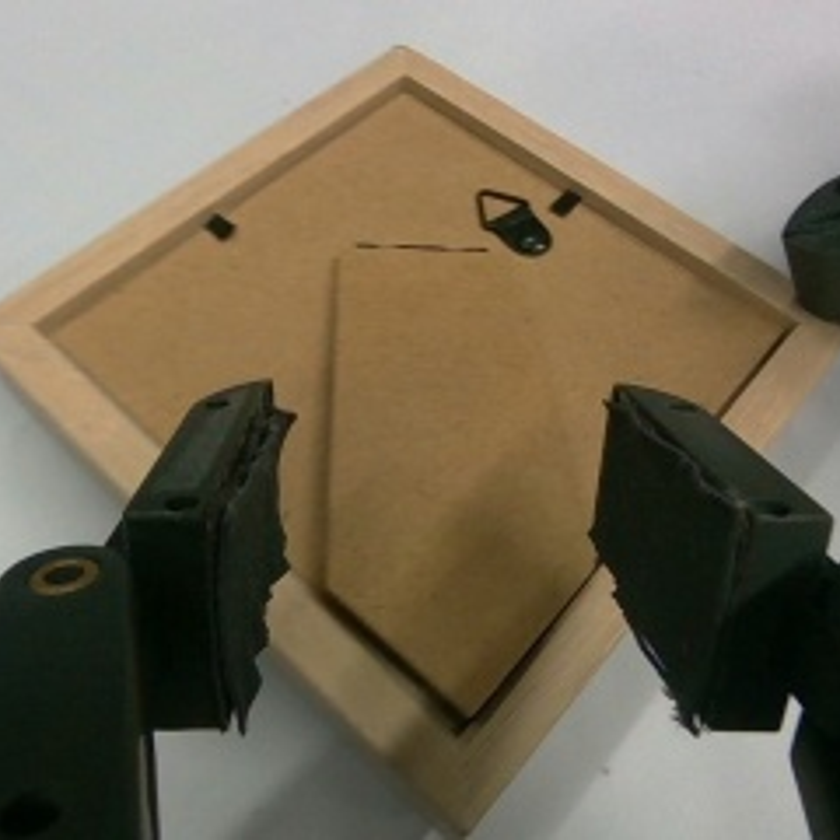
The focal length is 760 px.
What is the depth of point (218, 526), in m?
0.074
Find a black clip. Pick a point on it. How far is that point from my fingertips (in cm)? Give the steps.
Where the fingertips would meet: at (436, 471), depth: about 11.4 cm
Black clip: at (512, 225), depth: about 15.9 cm
Forward = object depth - fingertip depth = 15.9 - 11.4 = 4.5 cm
Right of the fingertips: about 2.0 cm
Down from the fingertips: about -4.8 cm
Distance = sqrt(forward^2 + right^2 + down^2) = sqrt(4.5^2 + 2.0^2 + (-4.8)^2) = 6.9 cm
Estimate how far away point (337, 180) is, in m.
0.164
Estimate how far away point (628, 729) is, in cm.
13.6
